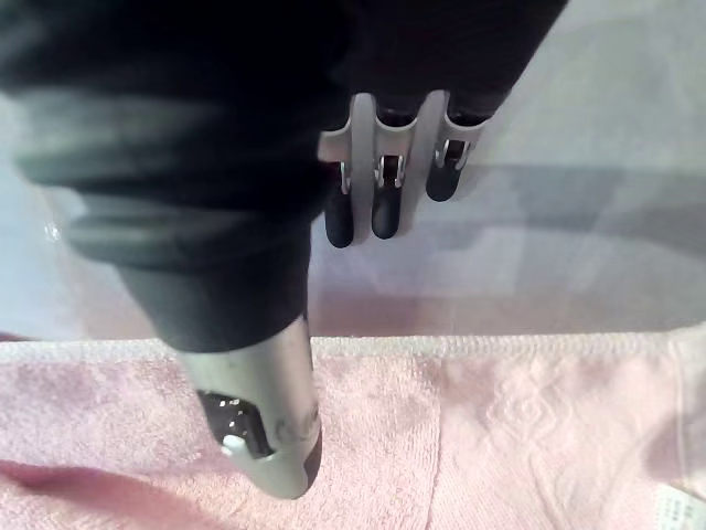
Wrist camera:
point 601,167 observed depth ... 0.13 metres
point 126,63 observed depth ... 0.04 metres
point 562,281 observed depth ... 0.16 metres
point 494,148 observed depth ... 0.13 metres
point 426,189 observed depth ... 0.13 metres
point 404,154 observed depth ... 0.12 metres
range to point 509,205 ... 0.14 metres
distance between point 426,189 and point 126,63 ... 0.11 metres
